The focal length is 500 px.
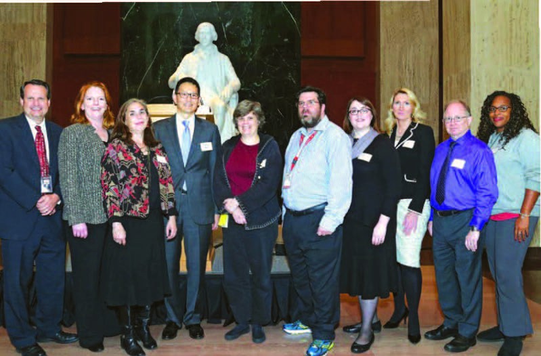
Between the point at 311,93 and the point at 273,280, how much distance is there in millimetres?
1401

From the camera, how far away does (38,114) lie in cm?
296

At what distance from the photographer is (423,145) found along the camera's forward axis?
3.17 m

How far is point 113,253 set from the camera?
9.17ft

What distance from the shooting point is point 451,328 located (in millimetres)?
3244

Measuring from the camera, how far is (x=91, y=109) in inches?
115

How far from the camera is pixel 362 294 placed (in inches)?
114

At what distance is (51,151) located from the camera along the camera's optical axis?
3.03 meters

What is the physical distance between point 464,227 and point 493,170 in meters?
0.38

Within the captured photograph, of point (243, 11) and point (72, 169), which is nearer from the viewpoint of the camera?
point (72, 169)

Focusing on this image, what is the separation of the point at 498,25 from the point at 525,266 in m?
2.68

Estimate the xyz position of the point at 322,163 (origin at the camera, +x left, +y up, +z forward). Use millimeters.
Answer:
(-303, 84, 2875)

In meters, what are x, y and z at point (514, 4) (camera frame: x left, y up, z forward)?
(-2.60, 1.85, 5.29)

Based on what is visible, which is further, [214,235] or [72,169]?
[214,235]

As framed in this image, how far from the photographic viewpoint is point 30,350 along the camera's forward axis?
9.40 feet

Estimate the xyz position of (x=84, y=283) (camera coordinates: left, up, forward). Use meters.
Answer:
(1.09, -0.61, 2.89)

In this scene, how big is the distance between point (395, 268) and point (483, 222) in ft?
1.90

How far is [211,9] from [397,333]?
5.43 m

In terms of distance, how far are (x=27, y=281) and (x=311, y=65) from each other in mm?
7155

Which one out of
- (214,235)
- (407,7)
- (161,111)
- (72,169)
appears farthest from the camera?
(407,7)

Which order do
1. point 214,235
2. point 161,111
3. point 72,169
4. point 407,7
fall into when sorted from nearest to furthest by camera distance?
point 72,169, point 161,111, point 214,235, point 407,7

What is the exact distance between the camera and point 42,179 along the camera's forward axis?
296cm

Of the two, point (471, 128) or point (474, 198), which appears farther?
point (471, 128)
